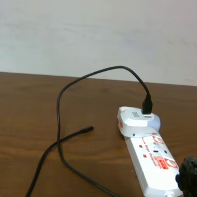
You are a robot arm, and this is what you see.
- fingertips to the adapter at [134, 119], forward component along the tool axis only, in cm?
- 23.5 centimeters
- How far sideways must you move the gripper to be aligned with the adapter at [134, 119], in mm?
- 100 millimeters to the right
